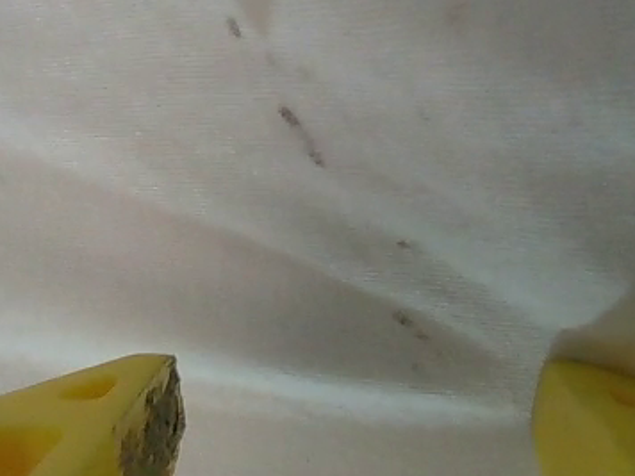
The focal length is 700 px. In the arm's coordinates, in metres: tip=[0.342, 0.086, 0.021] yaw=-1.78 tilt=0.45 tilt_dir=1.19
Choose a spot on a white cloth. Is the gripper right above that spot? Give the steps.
White cloth: at (334, 59)
Where the gripper would land: (387, 353)
Offset right in the picture ≈ -0.008 m
Offset up in the picture ≈ 0.043 m
Picture right, in the arm's axes = (cos(yaw), sin(yaw)) = (cos(-1.78), sin(-1.78)) = (-0.208, -0.978)
Picture up, in the arm's axes = (-sin(yaw), cos(yaw)) = (0.978, -0.208)
Move = offset right × picture right + offset up × picture up = -0.008 × (-0.208, -0.978) + 0.043 × (0.978, -0.208) = (0.044, -0.001) m
Target = tip + move = (0.342, 0.086) + (0.044, -0.001) = (0.386, 0.085) m
Length of the move = √(0.044² + (-0.001)²) = 0.044 m
Lined up (within 0.02 m)? 0.044 ≥ 0.02, so no
